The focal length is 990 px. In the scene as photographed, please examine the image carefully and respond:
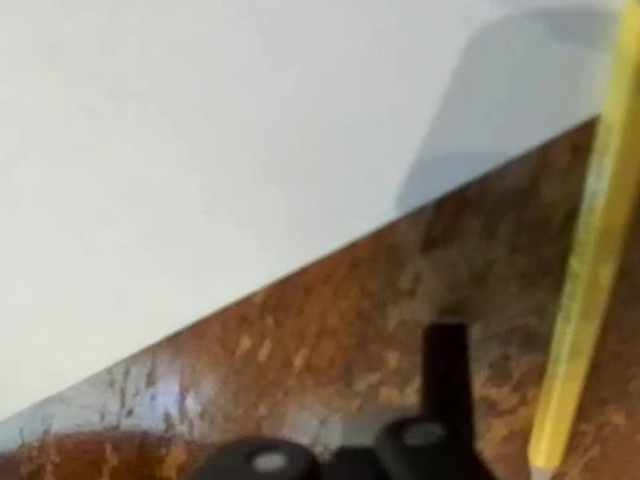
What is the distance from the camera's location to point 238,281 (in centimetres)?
15.9

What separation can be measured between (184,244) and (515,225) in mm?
50

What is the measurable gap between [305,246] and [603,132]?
0.049 metres

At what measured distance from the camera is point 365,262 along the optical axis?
15.2 centimetres

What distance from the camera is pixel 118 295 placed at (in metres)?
0.166

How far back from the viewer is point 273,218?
0.146 meters

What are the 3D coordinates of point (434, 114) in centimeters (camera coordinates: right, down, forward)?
(1.5, -1.6, 12.6)

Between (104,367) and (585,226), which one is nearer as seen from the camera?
(585,226)

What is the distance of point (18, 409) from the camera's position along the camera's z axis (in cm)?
20.3

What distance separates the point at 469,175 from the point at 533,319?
1.46 inches

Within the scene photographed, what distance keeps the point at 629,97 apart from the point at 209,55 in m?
0.051

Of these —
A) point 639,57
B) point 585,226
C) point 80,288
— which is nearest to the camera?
point 639,57

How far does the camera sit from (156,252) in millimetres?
156

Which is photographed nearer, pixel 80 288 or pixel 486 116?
pixel 486 116

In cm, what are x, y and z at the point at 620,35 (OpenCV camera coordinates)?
(3.4, -2.3, 11.1)

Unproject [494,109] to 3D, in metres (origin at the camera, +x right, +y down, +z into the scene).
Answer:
(0.022, -0.016, 0.124)

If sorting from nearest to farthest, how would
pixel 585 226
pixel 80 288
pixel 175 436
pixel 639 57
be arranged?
pixel 639 57 → pixel 585 226 → pixel 80 288 → pixel 175 436

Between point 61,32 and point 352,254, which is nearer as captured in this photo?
point 61,32

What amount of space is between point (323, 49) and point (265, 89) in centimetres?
1.0

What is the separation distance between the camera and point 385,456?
0.121 meters

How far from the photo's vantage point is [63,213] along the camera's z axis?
15.1 centimetres

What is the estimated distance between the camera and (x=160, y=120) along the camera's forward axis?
13.3 cm
